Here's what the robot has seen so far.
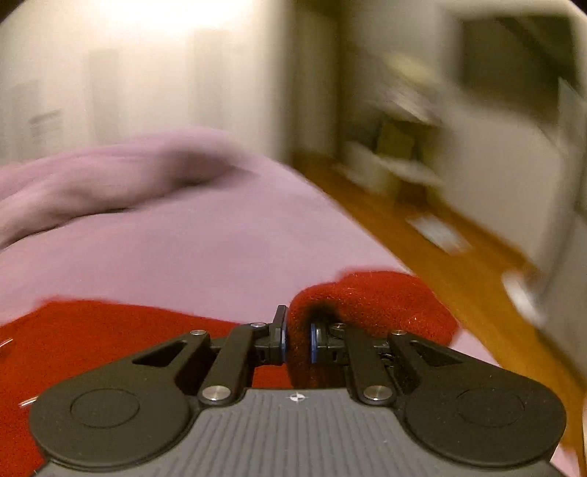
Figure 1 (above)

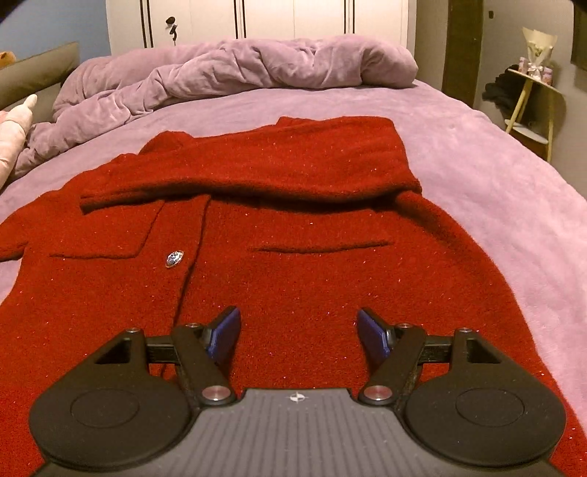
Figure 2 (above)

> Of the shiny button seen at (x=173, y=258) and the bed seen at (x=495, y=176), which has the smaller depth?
the shiny button
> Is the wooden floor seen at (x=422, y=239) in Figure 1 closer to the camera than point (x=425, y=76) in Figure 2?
yes
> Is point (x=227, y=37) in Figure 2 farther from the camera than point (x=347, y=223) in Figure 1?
yes
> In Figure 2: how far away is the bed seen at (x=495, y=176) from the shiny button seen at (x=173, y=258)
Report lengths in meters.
0.394 m
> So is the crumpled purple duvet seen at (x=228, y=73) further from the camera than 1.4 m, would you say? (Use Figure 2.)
no
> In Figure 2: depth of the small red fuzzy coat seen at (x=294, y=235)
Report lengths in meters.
0.206 m
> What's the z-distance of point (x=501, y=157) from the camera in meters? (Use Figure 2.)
0.345 m
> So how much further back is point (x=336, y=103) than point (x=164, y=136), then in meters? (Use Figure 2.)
0.183 m
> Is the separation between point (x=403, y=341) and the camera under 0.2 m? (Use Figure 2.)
yes
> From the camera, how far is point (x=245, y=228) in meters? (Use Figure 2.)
0.216 m
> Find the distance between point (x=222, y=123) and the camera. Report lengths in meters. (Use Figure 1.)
1.801 m
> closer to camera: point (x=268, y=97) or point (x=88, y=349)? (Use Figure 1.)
point (x=88, y=349)
